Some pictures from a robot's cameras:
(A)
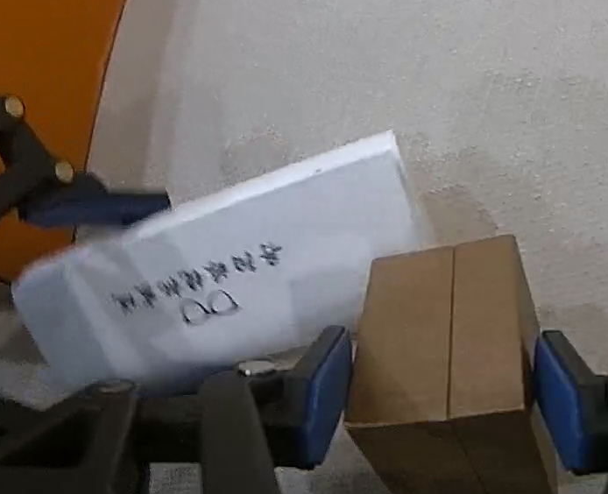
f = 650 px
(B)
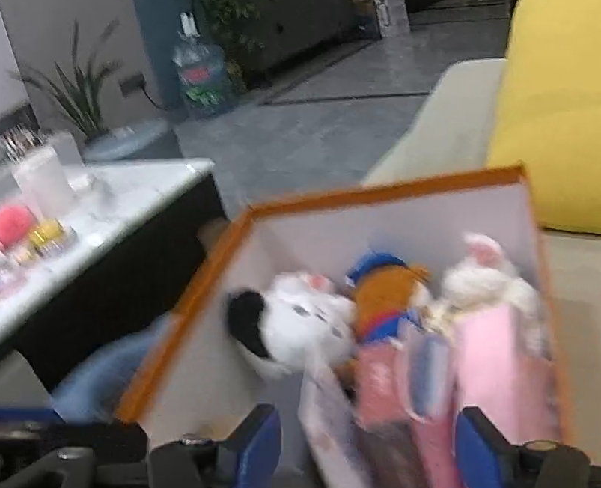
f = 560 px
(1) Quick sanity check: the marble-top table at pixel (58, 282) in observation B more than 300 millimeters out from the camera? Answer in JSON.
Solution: {"estimate": true}
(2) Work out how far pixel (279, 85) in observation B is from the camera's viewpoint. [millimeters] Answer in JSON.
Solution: {"estimate_mm": 3058}
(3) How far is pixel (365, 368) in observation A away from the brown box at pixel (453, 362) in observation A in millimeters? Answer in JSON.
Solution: {"estimate_mm": 19}
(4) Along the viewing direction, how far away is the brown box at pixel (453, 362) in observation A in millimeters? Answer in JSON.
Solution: {"estimate_mm": 126}
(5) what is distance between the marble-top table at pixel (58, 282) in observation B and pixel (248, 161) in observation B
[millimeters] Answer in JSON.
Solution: {"estimate_mm": 1410}
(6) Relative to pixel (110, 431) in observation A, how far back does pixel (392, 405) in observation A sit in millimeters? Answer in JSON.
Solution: {"estimate_mm": 45}
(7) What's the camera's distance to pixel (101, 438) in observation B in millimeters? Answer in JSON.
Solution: {"estimate_mm": 157}
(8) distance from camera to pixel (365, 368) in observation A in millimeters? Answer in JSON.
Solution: {"estimate_mm": 134}
